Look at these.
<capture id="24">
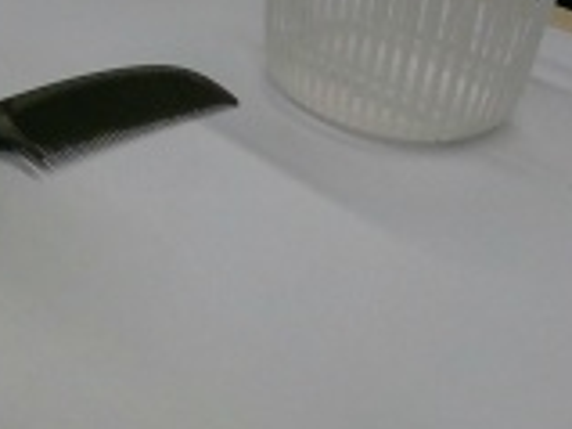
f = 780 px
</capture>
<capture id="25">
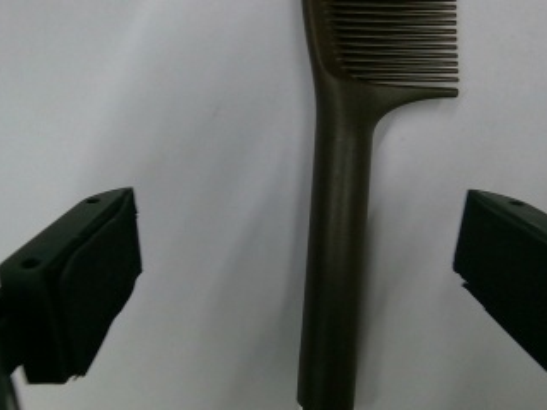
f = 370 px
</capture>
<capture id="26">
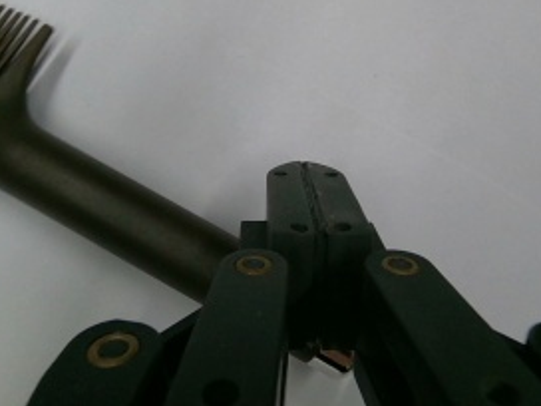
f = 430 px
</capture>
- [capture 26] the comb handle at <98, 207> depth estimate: 100 mm
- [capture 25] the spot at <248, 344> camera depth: 138 mm
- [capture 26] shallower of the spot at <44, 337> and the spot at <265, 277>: The spot at <265, 277>
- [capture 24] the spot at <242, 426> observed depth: 215 mm
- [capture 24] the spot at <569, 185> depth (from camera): 338 mm
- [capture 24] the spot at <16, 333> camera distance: 236 mm
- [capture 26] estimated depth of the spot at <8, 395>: 109 mm
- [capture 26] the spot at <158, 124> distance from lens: 124 mm
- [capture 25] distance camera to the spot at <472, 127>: 125 mm
